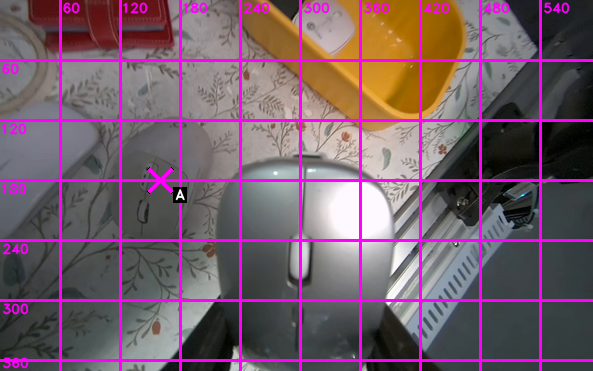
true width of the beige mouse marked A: 7.2 cm
